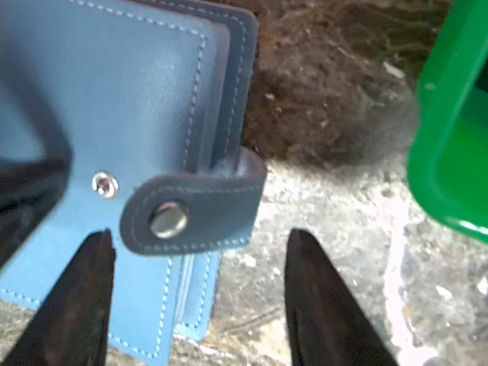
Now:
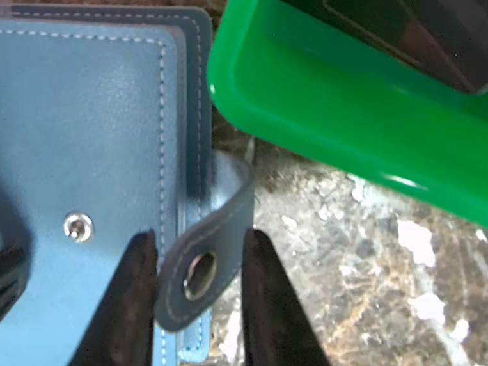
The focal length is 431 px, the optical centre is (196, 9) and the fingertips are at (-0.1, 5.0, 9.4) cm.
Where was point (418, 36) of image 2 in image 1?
out of view
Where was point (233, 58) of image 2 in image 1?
[436, 152]
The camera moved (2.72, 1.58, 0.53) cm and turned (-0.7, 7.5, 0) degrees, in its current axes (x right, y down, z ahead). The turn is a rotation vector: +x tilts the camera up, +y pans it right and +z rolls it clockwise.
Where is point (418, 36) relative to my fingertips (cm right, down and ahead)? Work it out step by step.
Match in image 1: out of view, so can't triangulate
Estimated depth ~ 8.3 cm
Right of the camera = (x - centre x) * depth / focal length = (418 - 196) * 8.3 / 431 = 4.3 cm
Down from the camera = (y - centre y) * depth / focal length = (36 - 9) * 8.3 / 431 = 0.5 cm
Offset = (right, down, depth) - fingertips = (4.3, 0.5, 8.3) - (-0.1, 5.0, 9.4) = (4.4, -4.5, -1.1) cm
Would the fingertips close on that exact spot? no
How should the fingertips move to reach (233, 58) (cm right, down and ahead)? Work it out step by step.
Match in image 1: (436, 152)
Lens distortion: small
Corrected for the turn = (436, 152) rotated by (0.7, -7.5, 0) degrees = (366, 138)
Parallax in x = 366 - 233 = 133 px
Pixels from centre = 366 - 196 = 170 px
Depth = (focal length * move right - pixels from centre * move ahead) / parallax = (431 * 2.72 - 170 * 0.53) / 133 = (1172.32 - 90.1) / 133 = 1082.22 / 133 = 8.1 cm
Right of the camera = (x - centre x) * depth / focal length = (233 - 196) * 8.1 / 431 = 0.7 cm
Down from the camera = (y - centre y) * depth / focal length = (58 - 9) * 8.1 / 431 = 0.9 cm
Offset = (right, down, depth) - fingertips = (0.7, 0.9, 8.1) - (-0.1, 5.0, 9.4) = (0.8, -4.1, -1.3) cm
Would the fingertips close on that exact spot? no
